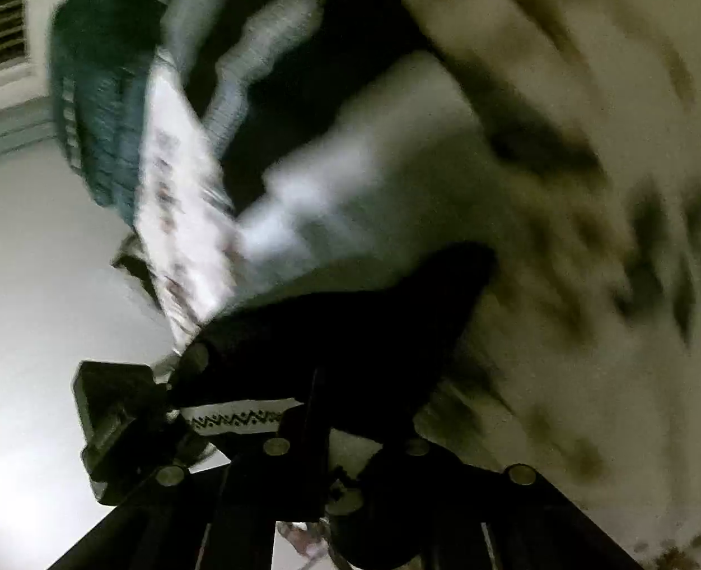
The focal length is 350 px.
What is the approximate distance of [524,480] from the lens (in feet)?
0.207

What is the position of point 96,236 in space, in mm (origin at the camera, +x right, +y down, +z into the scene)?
(-1514, -293, 1634)

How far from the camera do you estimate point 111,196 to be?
91.0 centimetres

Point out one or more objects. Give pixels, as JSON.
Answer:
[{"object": "dark teal knitted cloth", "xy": [101, 95]}]

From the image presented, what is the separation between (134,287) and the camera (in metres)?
1.766

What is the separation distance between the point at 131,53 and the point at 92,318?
172.3 cm

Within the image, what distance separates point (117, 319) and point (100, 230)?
55.1 centimetres

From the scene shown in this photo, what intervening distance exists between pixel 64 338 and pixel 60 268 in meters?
0.412

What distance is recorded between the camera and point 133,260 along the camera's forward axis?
63.95 inches

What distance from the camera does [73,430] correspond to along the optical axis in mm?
1340

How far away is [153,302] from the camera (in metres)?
1.832

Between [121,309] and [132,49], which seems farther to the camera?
[121,309]

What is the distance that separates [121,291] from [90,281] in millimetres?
212

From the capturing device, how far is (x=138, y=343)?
1.746 m

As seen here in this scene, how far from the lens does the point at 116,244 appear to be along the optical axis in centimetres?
170.6

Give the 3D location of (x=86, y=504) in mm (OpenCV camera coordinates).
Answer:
(-1424, 1184, 1151)

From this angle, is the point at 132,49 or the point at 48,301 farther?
the point at 48,301
